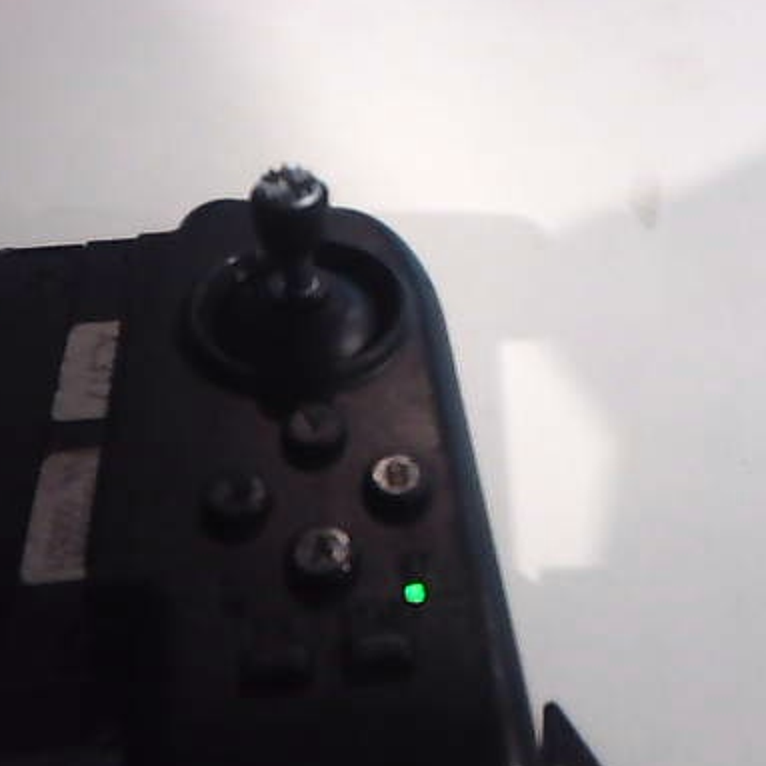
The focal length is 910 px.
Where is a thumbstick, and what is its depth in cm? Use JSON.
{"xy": [289, 201], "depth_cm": 10.6}
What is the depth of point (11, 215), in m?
0.189
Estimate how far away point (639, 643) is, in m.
0.141
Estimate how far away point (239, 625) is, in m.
0.089
